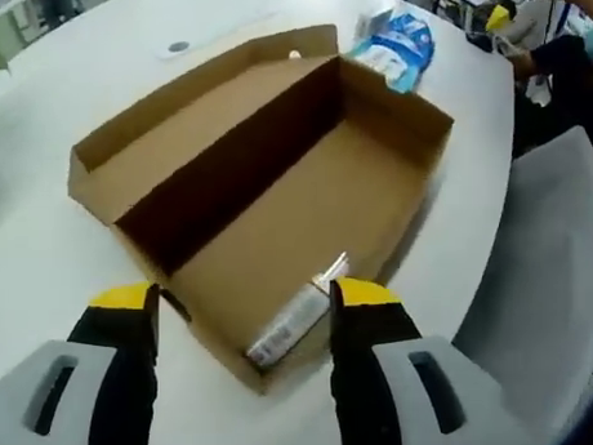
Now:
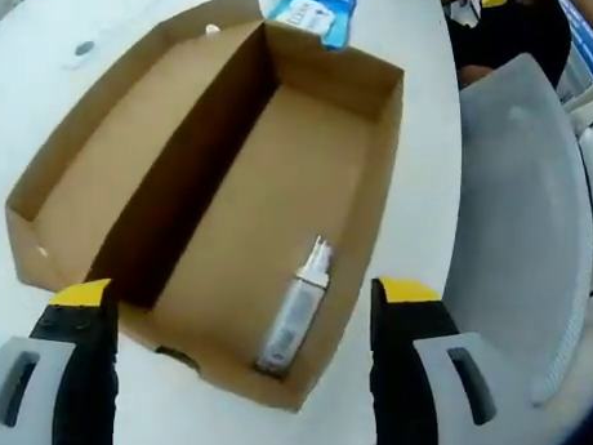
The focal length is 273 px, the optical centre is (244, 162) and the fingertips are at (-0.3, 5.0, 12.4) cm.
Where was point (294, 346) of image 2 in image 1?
[287, 345]
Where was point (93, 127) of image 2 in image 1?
[171, 112]
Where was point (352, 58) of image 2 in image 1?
[410, 101]
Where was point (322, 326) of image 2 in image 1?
[320, 334]
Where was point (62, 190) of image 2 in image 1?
[123, 155]
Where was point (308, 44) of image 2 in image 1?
[374, 82]
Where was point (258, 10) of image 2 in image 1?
[335, 45]
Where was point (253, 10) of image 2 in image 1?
[332, 44]
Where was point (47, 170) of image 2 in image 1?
[117, 135]
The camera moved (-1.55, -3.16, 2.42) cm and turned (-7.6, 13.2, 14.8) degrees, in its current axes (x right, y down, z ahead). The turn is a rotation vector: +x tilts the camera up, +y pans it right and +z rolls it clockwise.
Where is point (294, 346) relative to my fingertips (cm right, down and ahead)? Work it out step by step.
Match in image 1: (287, 345)
Lens distortion: too large to triangulate
Estimated depth ≈ 16.9 cm
Right of the camera ≈ 3.8 cm
Down from the camera ≈ 13.8 cm
Offset = (right, down, depth) − fingertips = (3.8, 13.8, 16.9) − (-0.3, 5.0, 12.4) = (4.1, 8.8, 4.5) cm
Would the fingertips close on that exact spot? no
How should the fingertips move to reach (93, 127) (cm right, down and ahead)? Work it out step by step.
Match in image 1: (171, 112)
Lens distortion: too large to triangulate
Estimated depth ≈ 27.5 cm
Right of the camera ≈ -17.2 cm
Down from the camera ≈ -4.0 cm
Offset = (right, down, depth) − fingertips = (-17.2, -4.0, 27.5) − (-0.3, 5.0, 12.4) = (-16.9, -9.0, 15.1) cm
Would the fingertips close on that exact spot? no
